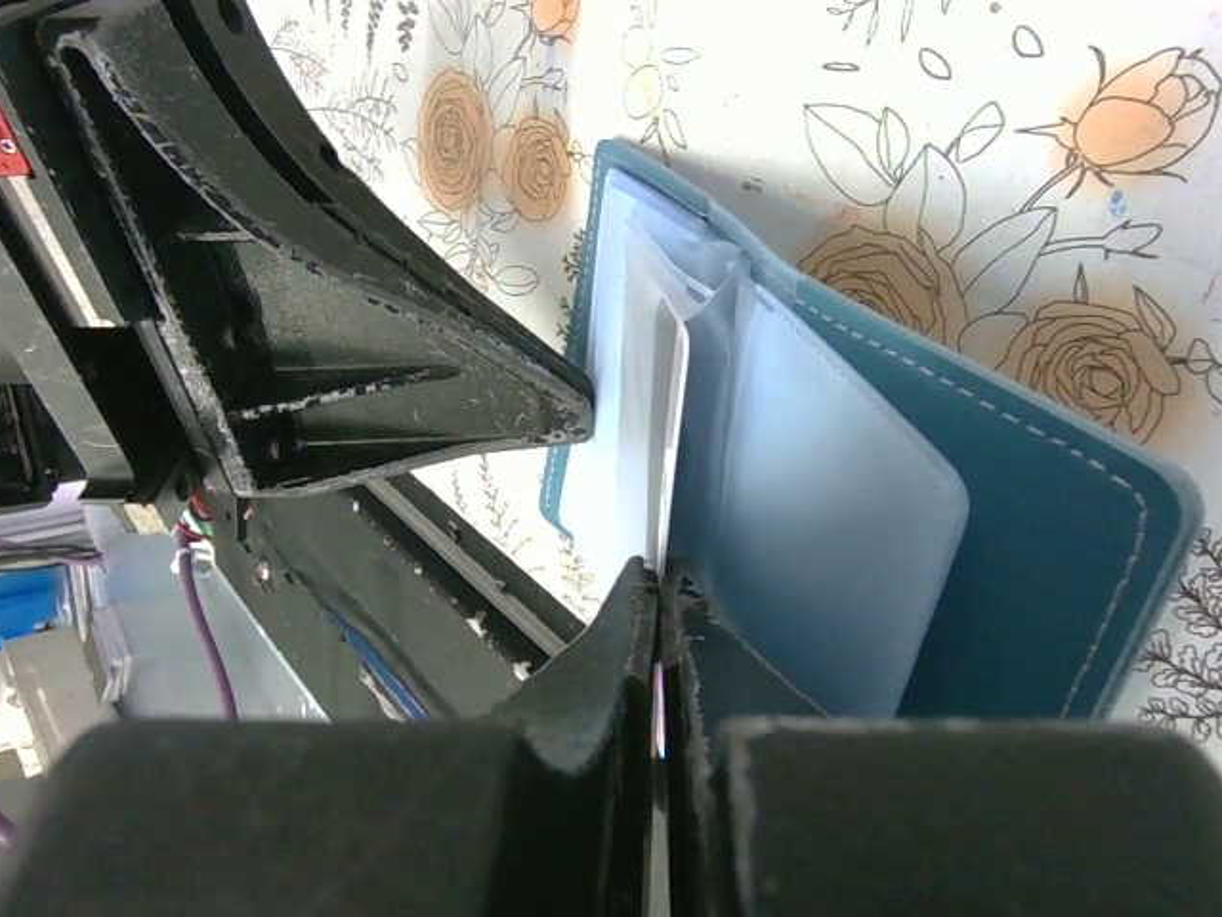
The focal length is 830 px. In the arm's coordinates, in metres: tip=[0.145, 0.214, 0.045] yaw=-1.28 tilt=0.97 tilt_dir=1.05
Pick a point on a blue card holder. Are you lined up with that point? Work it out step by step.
Blue card holder: pixel (1066, 549)
Going straight down, the gripper lands at: (797, 522)
Gap right in the picture ≈ 0.066 m
Gap up in the picture ≈ 0.017 m, after correcting for the viewing angle (in raw pixels, the point is below the landing spot)
Picture right, in the arm's axes = (cos(yaw), sin(yaw)) = (cos(-1.28), sin(-1.28)) = (0.287, -0.958)
Picture up, in the arm's axes = (-sin(yaw), cos(yaw)) = (0.958, 0.287)
Move = gap right × picture right + gap up × picture up = 0.066 × (0.287, -0.958) + 0.017 × (0.958, 0.287) = (0.035, -0.058) m
New position = tip + move = (0.145, 0.214) + (0.035, -0.058) = (0.180, 0.156) m
Distance to move = √(0.035² + (-0.058)²) = 0.068 m
Lined up (within 0.02 m)? 0.068 ≥ 0.02, so no
